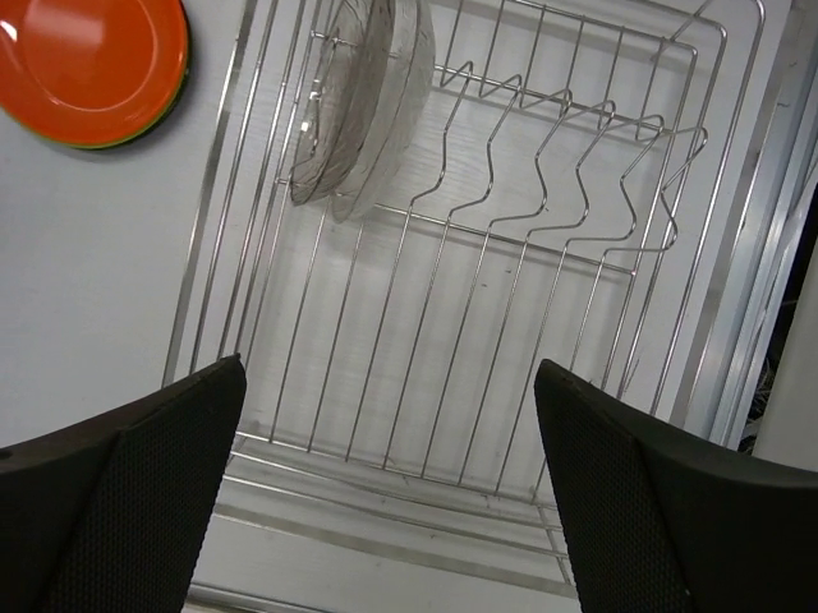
To get the dish rack located at [538, 229] over to the orange plate located at [92, 69], would it have to go right or left in the image? Answer: left
To get the orange plate located at [92, 69] onto the dish rack located at [538, 229], is the required image direction down or up? Answer: down
